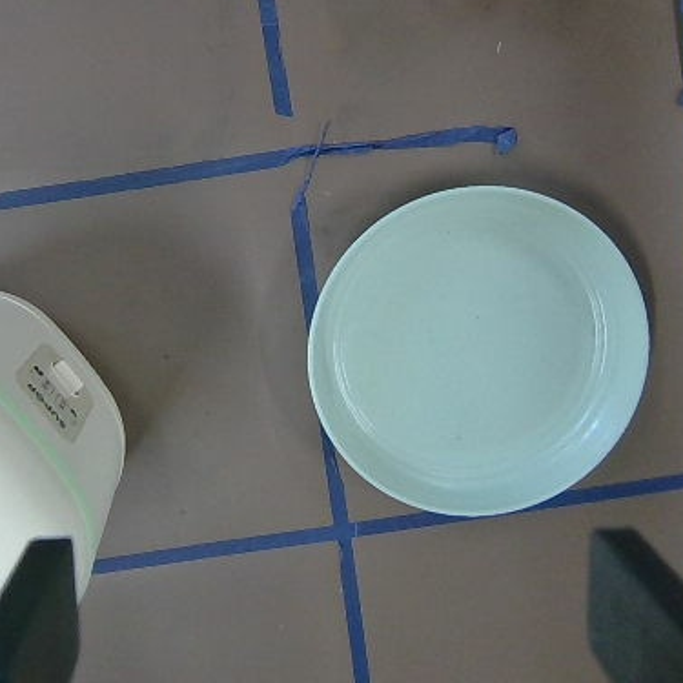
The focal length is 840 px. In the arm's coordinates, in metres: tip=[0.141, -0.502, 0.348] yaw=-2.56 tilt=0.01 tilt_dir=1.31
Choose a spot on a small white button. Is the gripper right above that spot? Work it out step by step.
Small white button: at (64, 381)
Going straight down, the gripper lands at: (291, 285)
Gap right in the image ≈ -0.118 m
Gap up in the image ≈ -0.035 m
Image right, in the arm's axes = (cos(yaw), sin(yaw)) = (cos(-2.56), sin(-2.56)) = (-0.836, -0.549)
Image up, in the arm's axes = (-sin(yaw), cos(yaw)) = (0.549, -0.836)
Move = gap right * image right + gap up * image up = -0.118 * (-0.836, -0.549) + (-0.035) * (0.549, -0.836) = (0.079, 0.094) m
Target = tip + move = (0.141, -0.502) + (0.079, 0.094) = (0.220, -0.408) m
Length of the move = sqrt(0.079^2 + 0.094^2) = 0.123 m
Lined up (within 0.02 m)? 0.123 >= 0.02, so no
